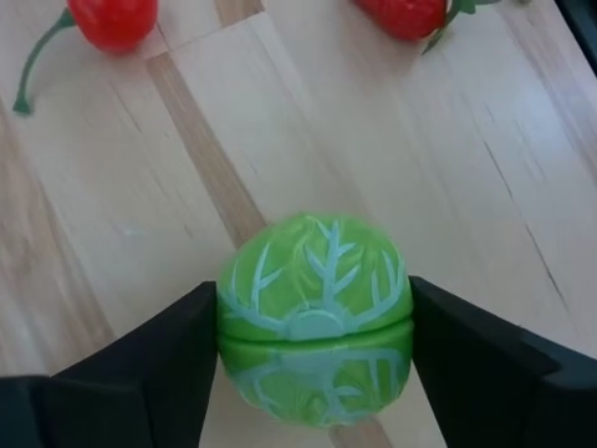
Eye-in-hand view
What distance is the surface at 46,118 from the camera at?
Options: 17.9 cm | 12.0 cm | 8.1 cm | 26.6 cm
12.0 cm
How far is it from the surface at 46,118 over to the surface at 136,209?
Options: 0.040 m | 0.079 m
0.040 m
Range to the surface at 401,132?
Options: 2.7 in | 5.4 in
5.4 in
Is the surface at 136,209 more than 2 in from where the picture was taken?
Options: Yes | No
Yes
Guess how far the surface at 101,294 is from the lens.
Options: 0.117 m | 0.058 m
0.117 m
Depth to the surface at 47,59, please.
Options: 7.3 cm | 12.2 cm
12.2 cm
